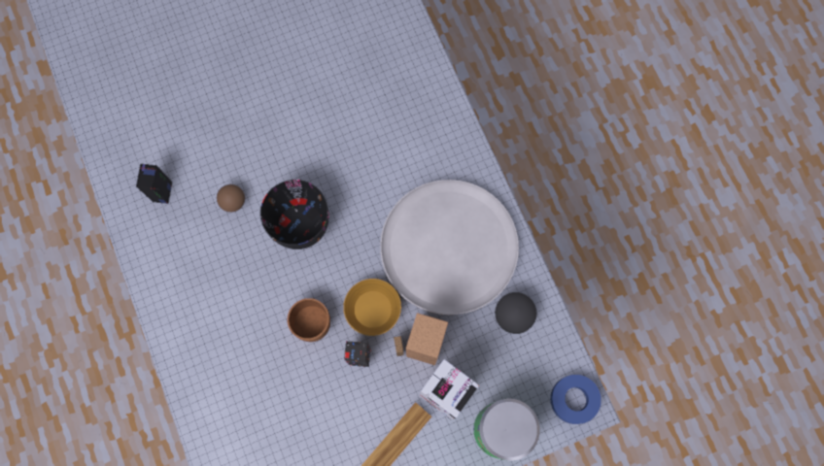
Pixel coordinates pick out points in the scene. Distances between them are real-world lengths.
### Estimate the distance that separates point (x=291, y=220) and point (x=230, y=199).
4 inches.

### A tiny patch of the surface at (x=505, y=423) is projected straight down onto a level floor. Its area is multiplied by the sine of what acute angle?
90 degrees.

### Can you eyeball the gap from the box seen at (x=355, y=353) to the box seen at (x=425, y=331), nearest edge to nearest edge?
2 inches.

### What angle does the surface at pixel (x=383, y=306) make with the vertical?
90 degrees.

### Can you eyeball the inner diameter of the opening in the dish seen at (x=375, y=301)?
3 inches.

